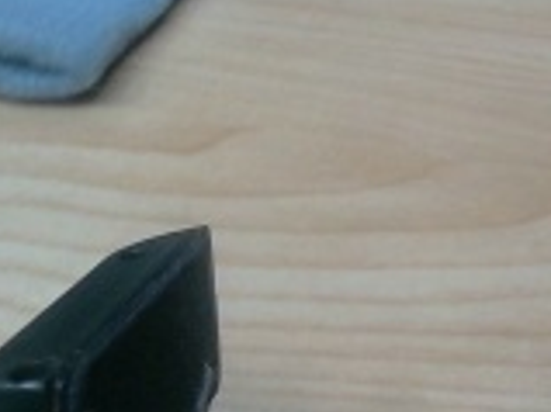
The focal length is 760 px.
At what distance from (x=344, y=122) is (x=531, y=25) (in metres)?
0.080

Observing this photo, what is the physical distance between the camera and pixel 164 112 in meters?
0.203

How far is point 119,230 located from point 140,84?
2.15 inches

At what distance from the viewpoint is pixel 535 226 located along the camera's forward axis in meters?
0.167

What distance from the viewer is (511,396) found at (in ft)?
0.442

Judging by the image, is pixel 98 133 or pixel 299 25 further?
pixel 299 25

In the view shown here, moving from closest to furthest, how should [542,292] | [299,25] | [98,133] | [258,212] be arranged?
[542,292]
[258,212]
[98,133]
[299,25]

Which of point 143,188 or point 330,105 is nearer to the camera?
point 143,188

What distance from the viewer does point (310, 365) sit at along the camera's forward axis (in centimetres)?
14.3

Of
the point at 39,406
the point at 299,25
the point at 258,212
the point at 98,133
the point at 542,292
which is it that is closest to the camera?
the point at 39,406

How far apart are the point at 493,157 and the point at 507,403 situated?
7.2 centimetres

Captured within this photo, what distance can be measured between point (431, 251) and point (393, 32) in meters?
0.091

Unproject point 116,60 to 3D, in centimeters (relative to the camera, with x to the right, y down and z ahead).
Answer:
(-4.2, -4.0, 22.1)

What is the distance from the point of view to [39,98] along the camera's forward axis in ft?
0.684

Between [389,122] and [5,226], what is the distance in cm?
9.3

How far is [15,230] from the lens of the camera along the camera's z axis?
0.571 feet

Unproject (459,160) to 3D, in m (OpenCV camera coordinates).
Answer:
(0.046, -0.011, 0.185)

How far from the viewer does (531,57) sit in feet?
0.714

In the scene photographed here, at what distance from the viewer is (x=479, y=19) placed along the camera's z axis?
235mm

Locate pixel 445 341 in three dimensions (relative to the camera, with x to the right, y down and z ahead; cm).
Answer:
(3.3, 2.7, 14.5)

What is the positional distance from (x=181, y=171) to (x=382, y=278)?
0.187 ft

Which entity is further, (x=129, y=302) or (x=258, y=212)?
(x=258, y=212)

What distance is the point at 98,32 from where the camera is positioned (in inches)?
7.95
